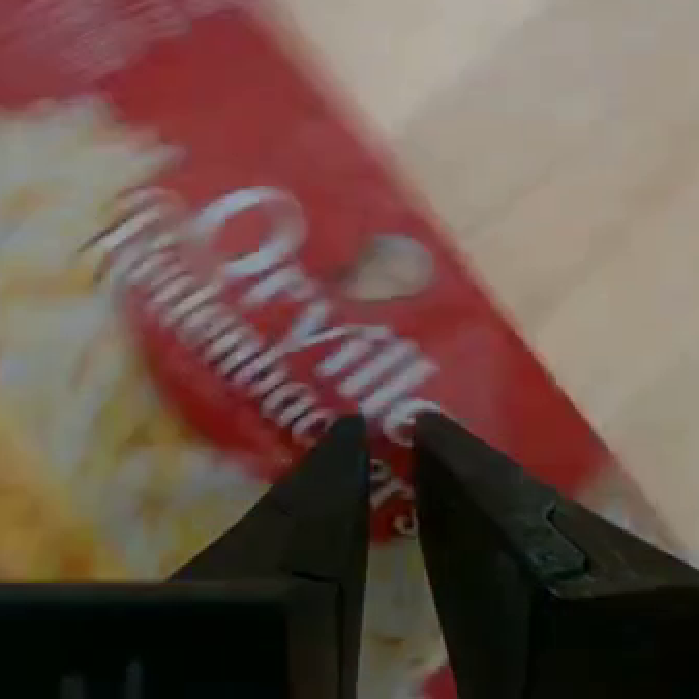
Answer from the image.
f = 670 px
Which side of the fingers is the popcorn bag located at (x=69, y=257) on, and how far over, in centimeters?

left: 5.4

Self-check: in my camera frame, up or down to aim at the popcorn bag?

up

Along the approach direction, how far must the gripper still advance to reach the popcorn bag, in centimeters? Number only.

1.4

